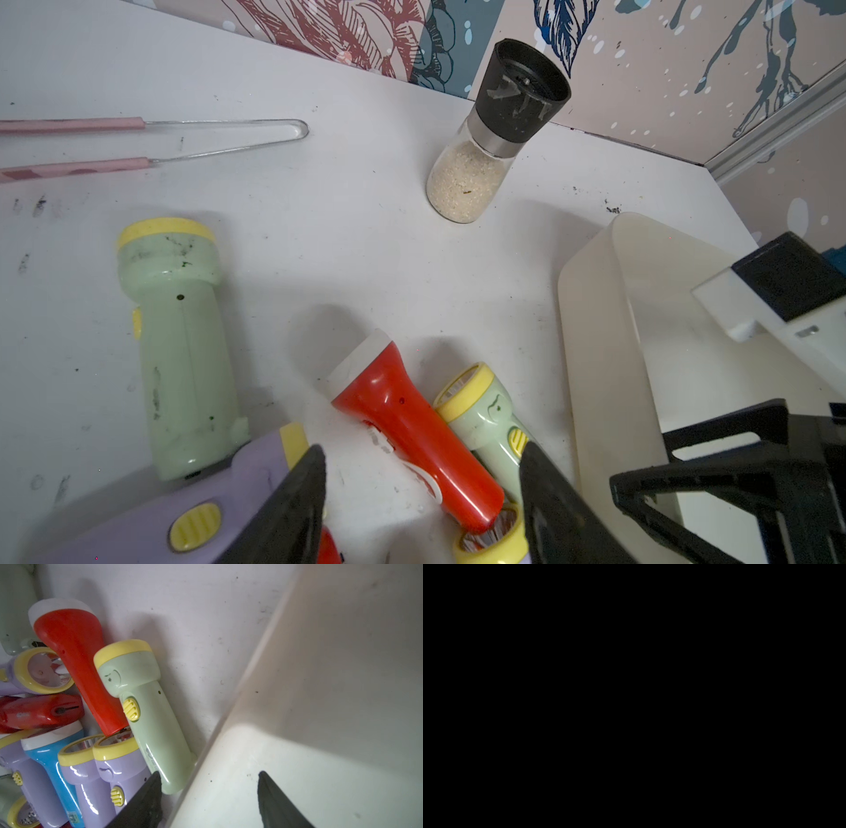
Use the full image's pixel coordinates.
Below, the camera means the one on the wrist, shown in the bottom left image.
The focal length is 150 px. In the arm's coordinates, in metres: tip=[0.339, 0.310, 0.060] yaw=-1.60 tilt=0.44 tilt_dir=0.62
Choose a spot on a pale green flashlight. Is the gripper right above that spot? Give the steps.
Pale green flashlight: at (146, 715)
Where the gripper would land: (224, 746)
Gap right in the image ≈ -0.056 m
Gap up in the image ≈ 0.032 m
Image right, in the arm's axes = (cos(yaw), sin(yaw)) = (cos(-1.60), sin(-1.60)) = (-0.029, -1.000)
Image up, in the arm's axes = (-sin(yaw), cos(yaw)) = (1.000, -0.029)
Move = gap right · image right + gap up · image up = -0.056 · (-0.029, -1.000) + 0.032 · (1.000, -0.029) = (0.034, 0.055) m
Target = tip + move = (0.339, 0.310) + (0.034, 0.055) = (0.373, 0.365) m
Distance to move = √(0.034² + 0.055²) = 0.065 m
Lined up (within 0.02 m)? 0.065 ≥ 0.02, so no
